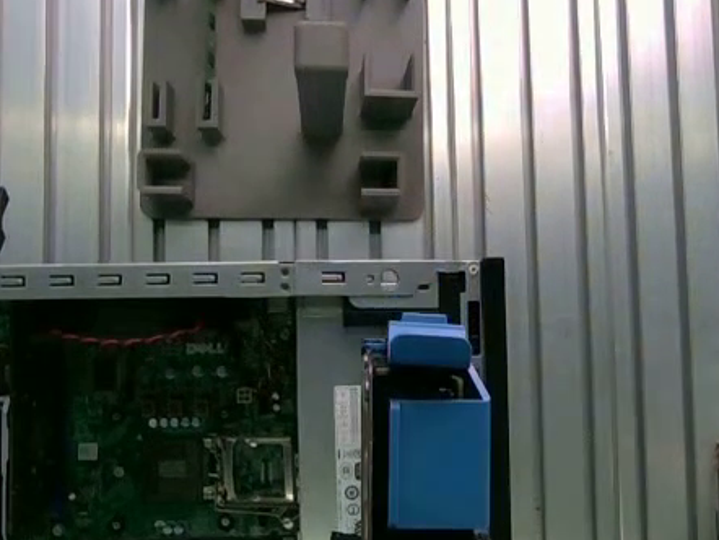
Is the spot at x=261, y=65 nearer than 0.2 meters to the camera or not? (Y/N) N
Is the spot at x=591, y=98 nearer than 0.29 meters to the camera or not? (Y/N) N
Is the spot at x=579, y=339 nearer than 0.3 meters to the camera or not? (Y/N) N
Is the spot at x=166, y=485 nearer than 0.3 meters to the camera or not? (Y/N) N
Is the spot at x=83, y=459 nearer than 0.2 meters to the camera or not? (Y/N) N
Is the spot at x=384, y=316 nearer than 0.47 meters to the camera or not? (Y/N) Y
